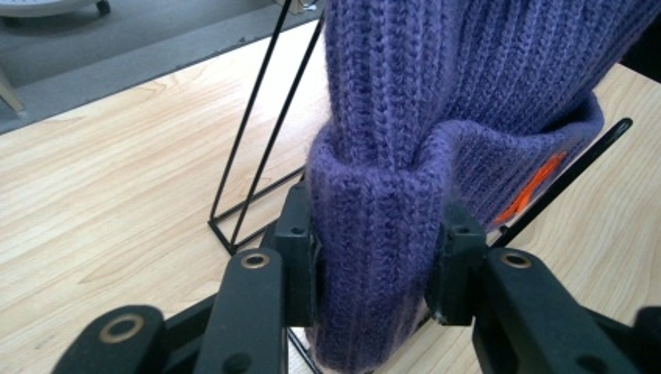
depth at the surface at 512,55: 7.9 centimeters
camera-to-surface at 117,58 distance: 130.6 centimeters
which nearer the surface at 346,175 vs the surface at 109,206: the surface at 346,175
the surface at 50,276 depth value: 23.5 centimeters
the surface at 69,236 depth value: 25.4 centimeters
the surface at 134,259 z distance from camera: 24.7 centimeters
